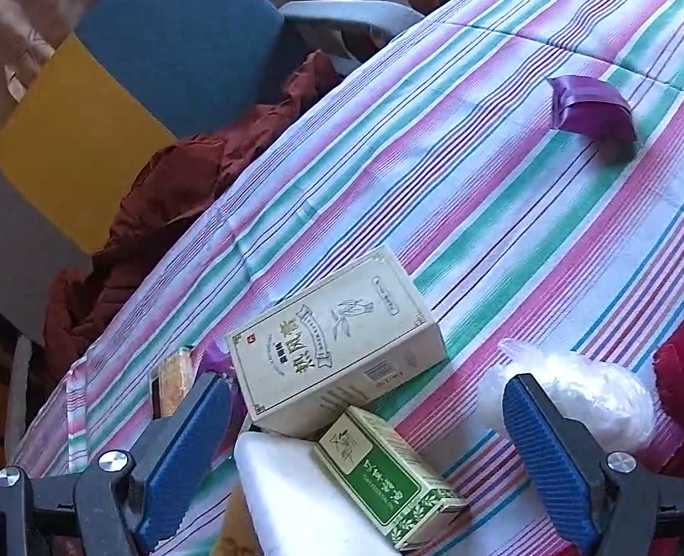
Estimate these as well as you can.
The green box @ (392, 485) lies at roughly 16.0 cm from the camera.
The distance between the camera and pixel (308, 190) comes out to 35.9 cm.
From where the picture was taken, pixel (381, 149) is about 32.8 cm away.
Of the two, pixel (378, 205) and pixel (520, 163), the farther is pixel (378, 205).
Taking depth into account, pixel (308, 190) and the green box @ (392, 485) are 26.5 cm apart.
Of pixel (117, 43) and pixel (570, 28), the one sitting further away is pixel (117, 43).
The image puts pixel (234, 14) at a depth of 75.7 cm.
Pixel (570, 28) lies at a distance from pixel (378, 205) of about 24.5 cm.
